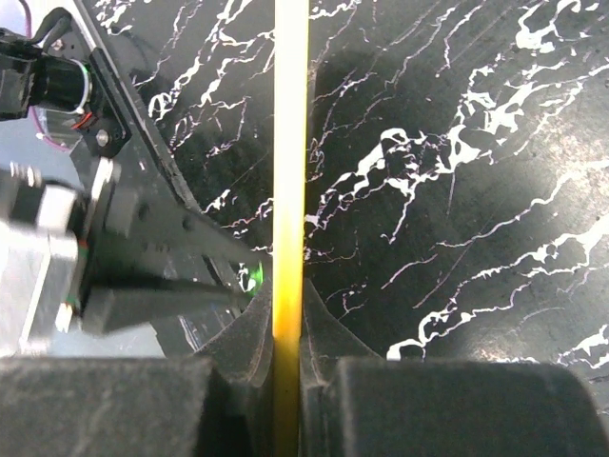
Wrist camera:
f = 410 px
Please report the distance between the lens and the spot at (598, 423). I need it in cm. 3.3 cm.
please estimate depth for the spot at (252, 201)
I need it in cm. 40.1 cm.
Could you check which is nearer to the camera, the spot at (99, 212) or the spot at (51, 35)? The spot at (99, 212).
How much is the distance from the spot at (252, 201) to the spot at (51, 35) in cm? 38.0 cm.
